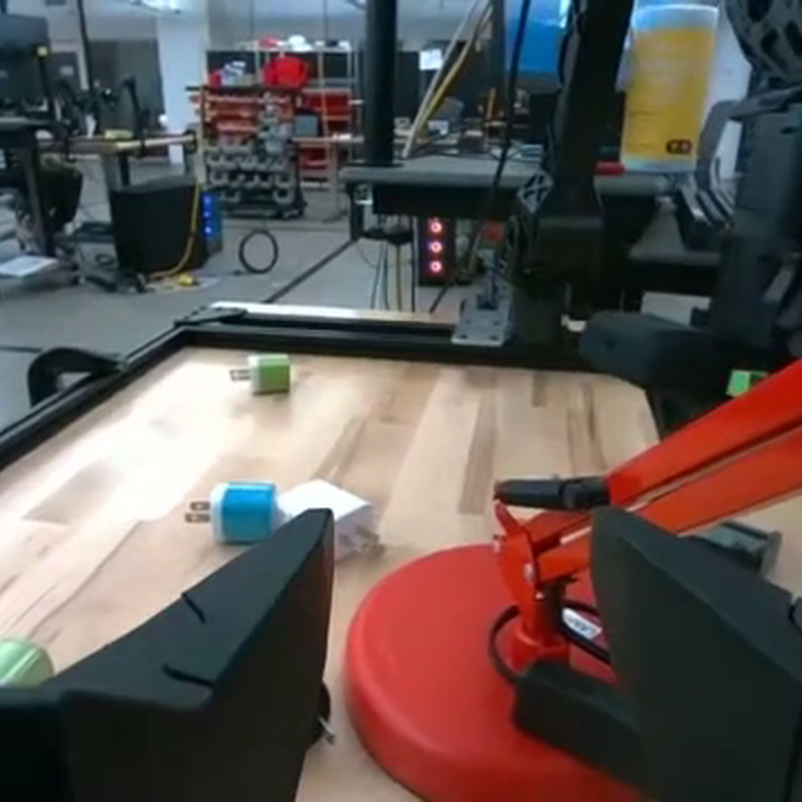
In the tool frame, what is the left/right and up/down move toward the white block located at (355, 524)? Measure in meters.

The in-plane displacement from the gripper axis to the white block located at (355, 524) amounts to 0.038 meters left and 0.143 meters down.

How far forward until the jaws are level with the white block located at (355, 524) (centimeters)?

Something like 26.1 centimeters.

